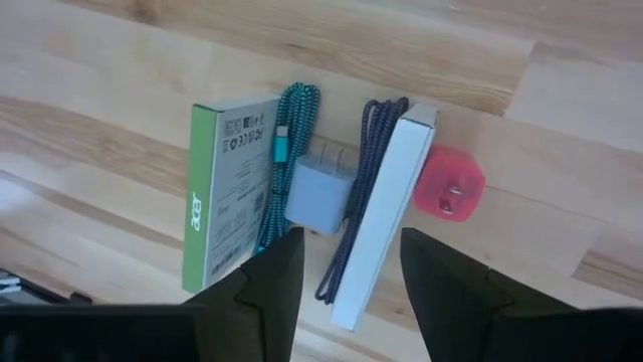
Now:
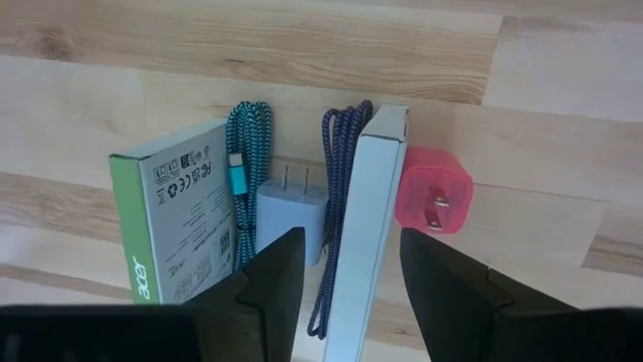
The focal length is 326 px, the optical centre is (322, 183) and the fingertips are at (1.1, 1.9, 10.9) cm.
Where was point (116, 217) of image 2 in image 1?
[164, 167]
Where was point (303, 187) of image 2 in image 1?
[336, 164]
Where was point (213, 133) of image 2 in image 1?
[269, 104]
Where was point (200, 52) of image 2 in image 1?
[268, 35]
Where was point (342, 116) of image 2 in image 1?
[381, 107]
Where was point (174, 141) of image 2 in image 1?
[241, 103]
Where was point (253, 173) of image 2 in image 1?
[295, 145]
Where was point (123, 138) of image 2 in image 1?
[187, 98]
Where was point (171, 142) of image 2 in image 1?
[237, 104]
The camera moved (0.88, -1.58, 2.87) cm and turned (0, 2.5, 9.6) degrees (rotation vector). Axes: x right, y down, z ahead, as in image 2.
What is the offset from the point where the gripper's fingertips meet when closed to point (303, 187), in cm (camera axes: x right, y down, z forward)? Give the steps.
Same point in image 1: (336, 164)
Lens distortion: small
Without the rotation = (336, 164) rotated by (0, -2.5, -9.6) degrees = (318, 163)
Disparity in y = 163 - 187 = -24 px
Pixels from centre = 163 - 183 = -20 px
Depth = (focal length × move down - pixels from centre × move ahead) / disparity = (326 × (-1.58) - (-20) × 2.87) / (-24) = (-515.08 - (-57.4)) / (-24) = -457.68 / (-24) = 19.1 cm
Right of the camera = (x - centre x) × depth / focal length = (303 - 322) × 19.1 / 326 = -1.1 cm
Down from the camera = (y - centre y) × depth / focal length = (187 - 183) × 19.1 / 326 = 0.2 cm
Offset = (right, down, depth) - fingertips = (-1.1, 0.2, 19.1) - (1.1, 1.9, 10.9) = (-2.2, -1.7, 8.2) cm
Between the fingers? no
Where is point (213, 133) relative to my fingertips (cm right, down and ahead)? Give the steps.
Same point in image 1: (269, 104)
Lens distortion: small
Without the rotation = (269, 104) rotated by (0, -2.5, -9.6) degrees = (242, 115)
Disparity in x = 242 - 213 = 29 px
Pixels from centre = 242 - 322 = -80 px
Depth = (focal length × move right - pixels from centre × move ahead) / disparity = (326 × 0.88 - (-80) × 2.87) / 29 = (286.88 - (-229.6)) / 29 = 516.48 / 29 = 17.8 cm
Right of the camera = (x - centre x) × depth / focal length = (213 - 322) × 17.8 / 326 = -6.0 cm
Down from the camera = (y - centre y) × depth / focal length = (133 - 183) × 17.8 / 326 = -2.7 cm
Offset = (right, down, depth) - fingertips = (-6.0, -2.7, 17.8) - (1.1, 1.9, 10.9) = (-7.1, -4.6, 6.9) cm
Between the fingers? no
